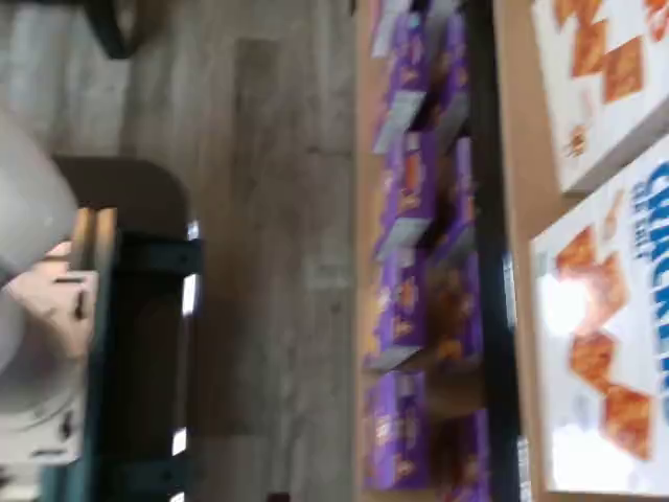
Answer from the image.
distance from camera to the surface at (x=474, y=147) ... 46.5 cm.
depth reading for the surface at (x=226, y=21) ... 130.7 cm.
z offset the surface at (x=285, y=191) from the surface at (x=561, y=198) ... 79.4 cm.
